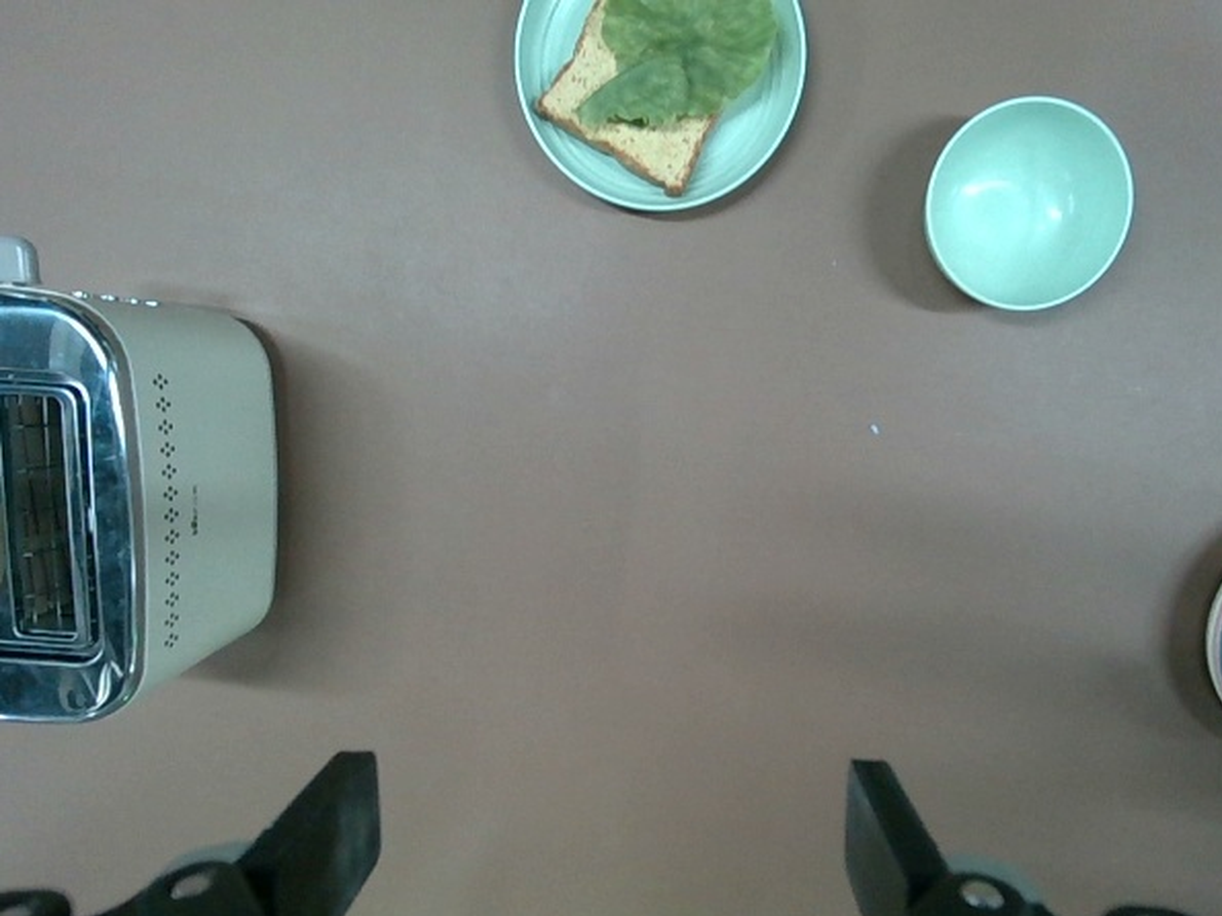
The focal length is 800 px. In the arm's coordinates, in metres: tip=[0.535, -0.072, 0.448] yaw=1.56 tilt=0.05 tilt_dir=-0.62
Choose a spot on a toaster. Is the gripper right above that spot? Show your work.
Toaster: pixel (134, 504)
Spot straight below the gripper: (666, 509)
Gap right in the picture: about -0.296 m
Gap up in the picture: about 0.032 m
Picture right, in the arm's axes = (cos(yaw), sin(yaw)) = (cos(1.56), sin(1.56)) = (0.011, 1.000)
Picture up, in the arm's axes = (-sin(yaw), cos(yaw)) = (-1.000, 0.011)
Move = gap right * picture right + gap up * picture up = -0.296 * (0.011, 1.000) + 0.032 * (-1.000, 0.011) = (-0.035, -0.296) m
New position = tip + move = (0.535, -0.072) + (-0.035, -0.296) = (0.500, -0.368) m
Distance to move = sqrt((-0.035)^2 + (-0.296)^2) = 0.298 m
Lined up (within 0.02 m)? 0.298 >= 0.02, so no
